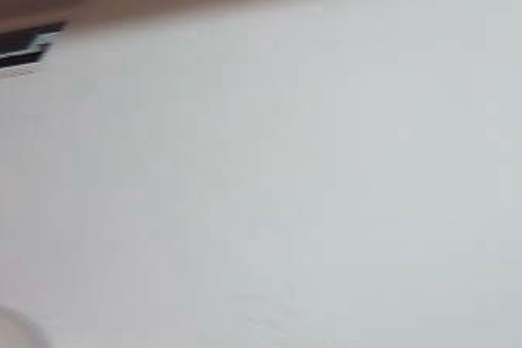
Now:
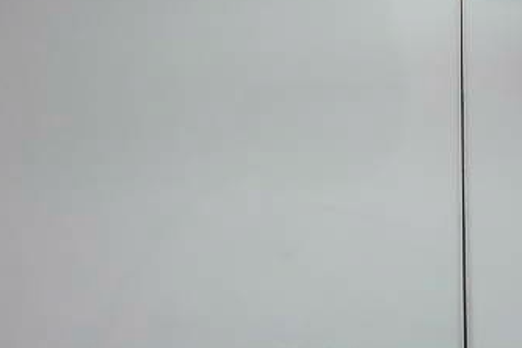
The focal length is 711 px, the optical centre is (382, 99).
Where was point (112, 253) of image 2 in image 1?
out of view
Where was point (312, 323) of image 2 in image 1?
out of view
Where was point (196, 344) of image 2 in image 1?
out of view
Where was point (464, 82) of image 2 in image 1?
out of view
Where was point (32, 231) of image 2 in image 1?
out of view
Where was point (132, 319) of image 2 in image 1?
out of view
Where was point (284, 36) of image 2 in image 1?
out of view
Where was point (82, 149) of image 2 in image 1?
out of view
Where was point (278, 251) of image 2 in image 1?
out of view
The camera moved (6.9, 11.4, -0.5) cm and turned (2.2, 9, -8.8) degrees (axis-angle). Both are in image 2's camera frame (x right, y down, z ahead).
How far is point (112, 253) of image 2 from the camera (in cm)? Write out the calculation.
In image 1: out of view, so can't triangulate
Depth by eye ≈ 26.1 cm
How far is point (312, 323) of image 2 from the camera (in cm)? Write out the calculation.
In image 1: out of view, so can't triangulate
Depth by eye ≈ 23.4 cm
